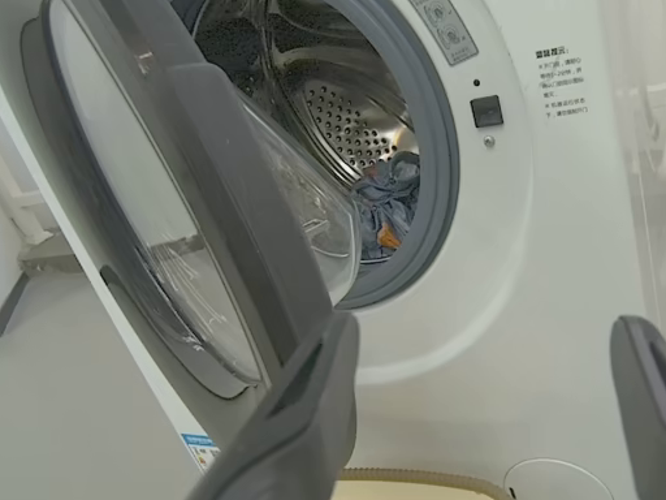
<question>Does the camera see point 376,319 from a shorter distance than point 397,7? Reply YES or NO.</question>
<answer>NO</answer>
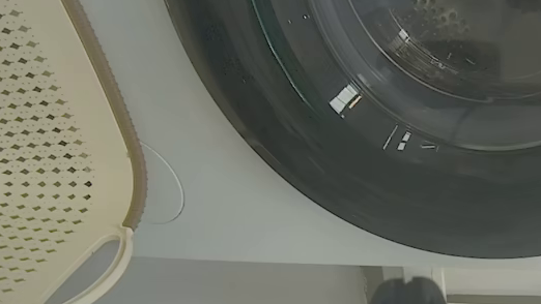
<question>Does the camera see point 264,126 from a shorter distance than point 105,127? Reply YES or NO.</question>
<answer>YES</answer>
